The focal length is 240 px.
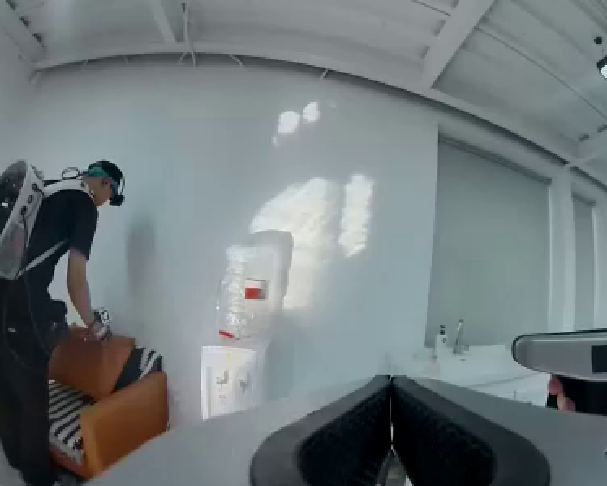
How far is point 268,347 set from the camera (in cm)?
128.0

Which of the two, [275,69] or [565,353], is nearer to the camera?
[565,353]

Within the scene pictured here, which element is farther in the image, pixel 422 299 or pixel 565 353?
pixel 422 299

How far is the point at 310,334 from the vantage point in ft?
4.71

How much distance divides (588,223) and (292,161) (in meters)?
3.52

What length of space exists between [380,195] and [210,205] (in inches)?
43.18

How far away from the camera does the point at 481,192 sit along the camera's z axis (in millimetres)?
1705

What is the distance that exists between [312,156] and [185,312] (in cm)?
125.3

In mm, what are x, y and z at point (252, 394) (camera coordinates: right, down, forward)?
(-285, 717, 1117)

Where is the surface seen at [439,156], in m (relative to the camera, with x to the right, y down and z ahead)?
(1.080, -0.748, 1.761)

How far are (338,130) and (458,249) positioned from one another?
4.158 feet

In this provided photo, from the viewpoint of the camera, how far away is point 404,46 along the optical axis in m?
1.44

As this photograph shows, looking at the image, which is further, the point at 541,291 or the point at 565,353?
the point at 541,291

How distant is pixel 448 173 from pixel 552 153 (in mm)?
1437

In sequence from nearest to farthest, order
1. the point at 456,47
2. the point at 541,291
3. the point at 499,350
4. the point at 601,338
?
1. the point at 601,338
2. the point at 456,47
3. the point at 499,350
4. the point at 541,291

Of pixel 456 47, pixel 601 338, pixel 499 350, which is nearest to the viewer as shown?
pixel 601 338

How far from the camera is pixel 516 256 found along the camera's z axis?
5.242ft

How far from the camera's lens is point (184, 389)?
1408 mm

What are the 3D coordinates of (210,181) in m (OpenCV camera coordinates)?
(-0.611, -0.392, 1.628)

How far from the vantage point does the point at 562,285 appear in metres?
1.46

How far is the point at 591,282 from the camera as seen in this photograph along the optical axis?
154.5 cm

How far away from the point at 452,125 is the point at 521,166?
99.1 cm

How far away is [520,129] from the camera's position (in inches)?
58.49
